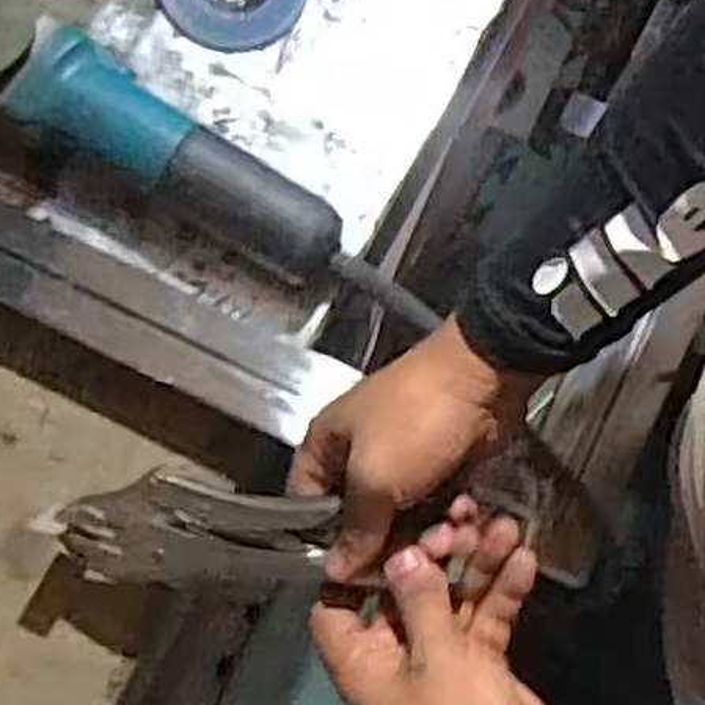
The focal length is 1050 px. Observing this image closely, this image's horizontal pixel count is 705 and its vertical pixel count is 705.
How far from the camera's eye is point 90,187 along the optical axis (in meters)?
0.665

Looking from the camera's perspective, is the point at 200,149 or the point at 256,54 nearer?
the point at 200,149

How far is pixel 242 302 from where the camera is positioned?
653 millimetres

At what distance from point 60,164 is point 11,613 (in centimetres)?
27.5

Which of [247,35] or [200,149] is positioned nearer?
[200,149]

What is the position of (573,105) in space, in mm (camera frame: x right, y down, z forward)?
(320, -357, 1500)

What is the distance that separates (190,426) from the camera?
62.4cm

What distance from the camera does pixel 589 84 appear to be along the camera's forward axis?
1505 millimetres

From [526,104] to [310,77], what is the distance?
82.1 centimetres

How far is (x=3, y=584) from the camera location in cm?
63.2

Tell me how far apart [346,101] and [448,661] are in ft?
1.206

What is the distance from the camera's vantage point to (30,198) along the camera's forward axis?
2.158 feet

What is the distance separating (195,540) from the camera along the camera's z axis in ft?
1.817

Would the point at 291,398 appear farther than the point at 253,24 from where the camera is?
No

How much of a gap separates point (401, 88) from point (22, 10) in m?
0.235

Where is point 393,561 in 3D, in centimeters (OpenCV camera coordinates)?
(2.0, 10.1, 51.3)

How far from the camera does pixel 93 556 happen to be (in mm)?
572

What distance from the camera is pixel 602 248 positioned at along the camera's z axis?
427 millimetres

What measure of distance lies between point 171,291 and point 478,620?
0.268m

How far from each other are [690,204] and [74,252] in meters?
0.382

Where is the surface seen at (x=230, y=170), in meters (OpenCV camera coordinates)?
(-0.070, -0.105, 0.603)
